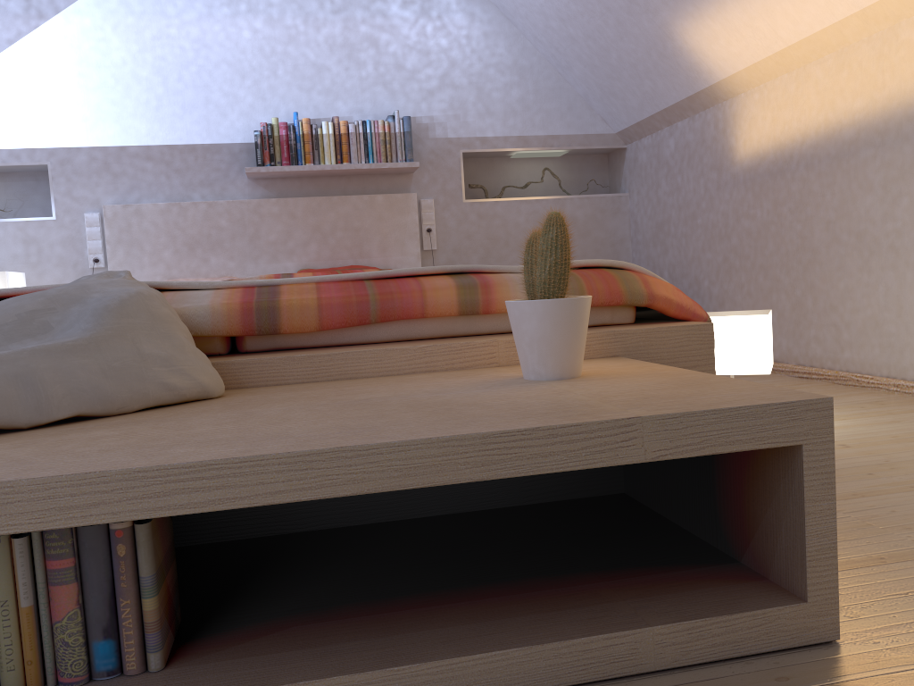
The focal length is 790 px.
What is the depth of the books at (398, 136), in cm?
436.4
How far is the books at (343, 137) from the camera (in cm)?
430.1
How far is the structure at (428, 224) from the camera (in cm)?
453.2
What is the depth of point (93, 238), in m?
4.16
